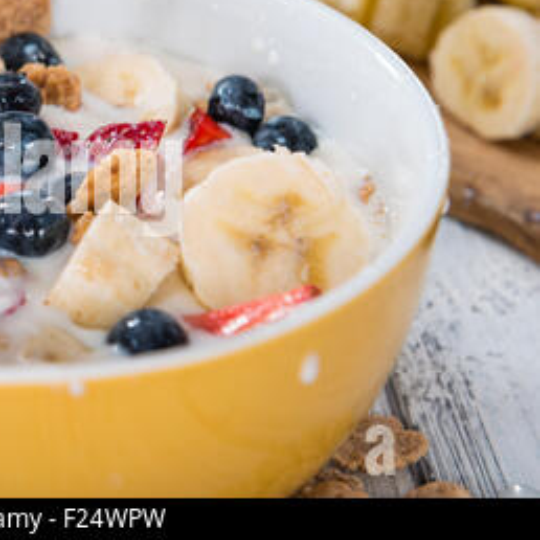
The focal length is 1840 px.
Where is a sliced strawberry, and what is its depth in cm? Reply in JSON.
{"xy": [252, 312], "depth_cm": 30.3}
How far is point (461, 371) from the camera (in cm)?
36.9
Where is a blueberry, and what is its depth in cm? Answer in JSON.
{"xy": [26, 227], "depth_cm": 32.1}
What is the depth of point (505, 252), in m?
0.417
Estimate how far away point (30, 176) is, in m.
0.345
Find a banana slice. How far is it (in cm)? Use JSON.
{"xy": [268, 231], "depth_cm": 32.4}
